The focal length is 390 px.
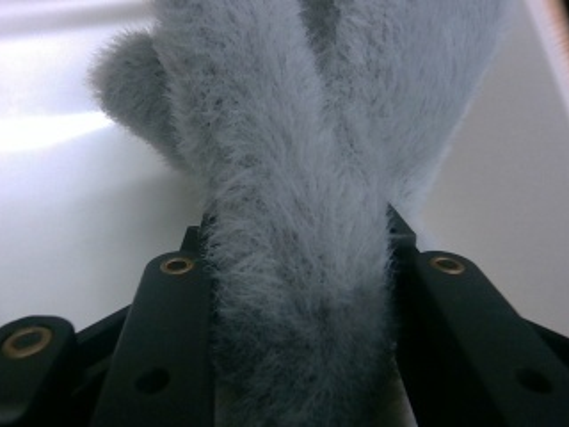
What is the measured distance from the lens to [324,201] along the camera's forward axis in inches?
3.11

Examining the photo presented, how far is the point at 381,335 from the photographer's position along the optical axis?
7.8 centimetres

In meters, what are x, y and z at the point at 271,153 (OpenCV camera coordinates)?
(-0.003, -0.012, 0.078)

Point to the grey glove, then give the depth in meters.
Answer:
[304, 178], 0.079 meters

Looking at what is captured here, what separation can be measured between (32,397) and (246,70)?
0.216 feet

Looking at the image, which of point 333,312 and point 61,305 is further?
point 61,305

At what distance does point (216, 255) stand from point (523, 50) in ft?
1.022

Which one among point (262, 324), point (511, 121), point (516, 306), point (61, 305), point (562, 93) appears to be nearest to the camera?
point (262, 324)

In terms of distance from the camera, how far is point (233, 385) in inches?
2.99

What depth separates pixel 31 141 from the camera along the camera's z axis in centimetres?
15.3

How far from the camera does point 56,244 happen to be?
0.497ft

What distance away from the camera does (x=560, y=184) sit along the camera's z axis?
11.13 inches

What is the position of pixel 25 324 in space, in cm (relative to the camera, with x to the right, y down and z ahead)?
(-4.2, 1.8, 5.9)

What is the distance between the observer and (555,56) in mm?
304

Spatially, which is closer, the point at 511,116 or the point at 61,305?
the point at 61,305

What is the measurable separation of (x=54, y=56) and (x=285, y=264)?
0.152 m

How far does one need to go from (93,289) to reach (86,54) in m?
0.103

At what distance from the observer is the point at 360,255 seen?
0.080 m
